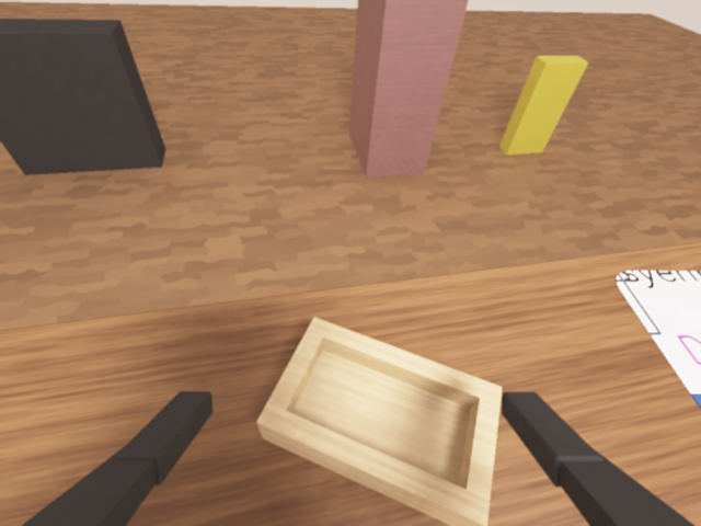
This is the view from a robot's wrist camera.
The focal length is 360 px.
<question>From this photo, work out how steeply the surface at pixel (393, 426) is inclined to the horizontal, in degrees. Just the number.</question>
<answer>0</answer>
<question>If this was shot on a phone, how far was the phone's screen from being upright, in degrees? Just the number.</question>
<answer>48</answer>
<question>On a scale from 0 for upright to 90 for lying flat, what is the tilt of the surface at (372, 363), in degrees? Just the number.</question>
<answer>1</answer>
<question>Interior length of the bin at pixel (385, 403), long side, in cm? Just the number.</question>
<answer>6.3</answer>
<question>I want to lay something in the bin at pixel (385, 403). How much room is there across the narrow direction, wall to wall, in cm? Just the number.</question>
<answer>3.2</answer>
